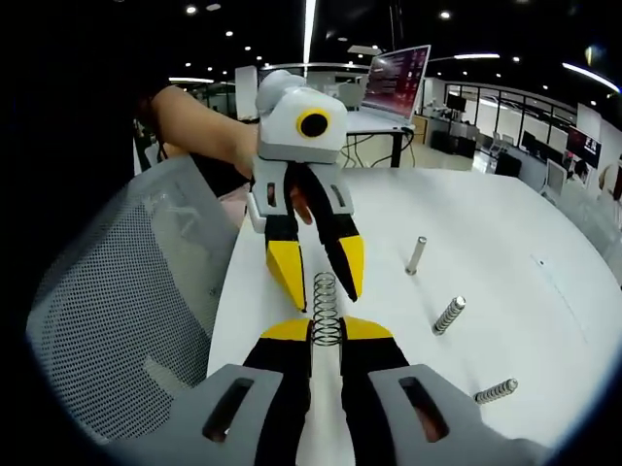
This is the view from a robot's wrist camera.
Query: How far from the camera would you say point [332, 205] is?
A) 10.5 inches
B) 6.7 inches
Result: B
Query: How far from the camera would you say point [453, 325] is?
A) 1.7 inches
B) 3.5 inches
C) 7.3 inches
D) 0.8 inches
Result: C
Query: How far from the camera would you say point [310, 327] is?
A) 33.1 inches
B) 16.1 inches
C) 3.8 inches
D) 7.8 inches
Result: C
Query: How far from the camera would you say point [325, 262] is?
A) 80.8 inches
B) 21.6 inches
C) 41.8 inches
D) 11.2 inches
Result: D
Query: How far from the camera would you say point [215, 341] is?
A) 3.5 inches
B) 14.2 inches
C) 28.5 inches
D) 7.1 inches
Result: D
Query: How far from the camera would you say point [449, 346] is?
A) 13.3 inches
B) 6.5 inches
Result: B
